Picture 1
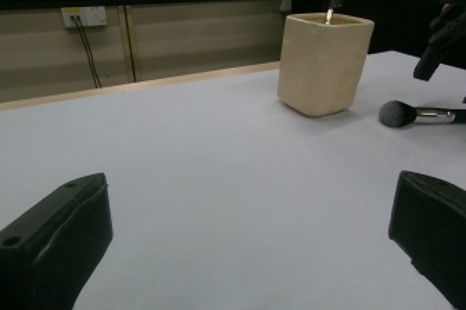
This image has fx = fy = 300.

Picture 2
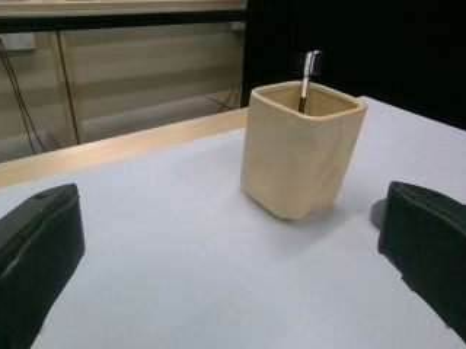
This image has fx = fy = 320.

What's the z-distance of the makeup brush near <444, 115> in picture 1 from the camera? About 35.8 cm from the camera.
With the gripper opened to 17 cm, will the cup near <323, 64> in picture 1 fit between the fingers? yep
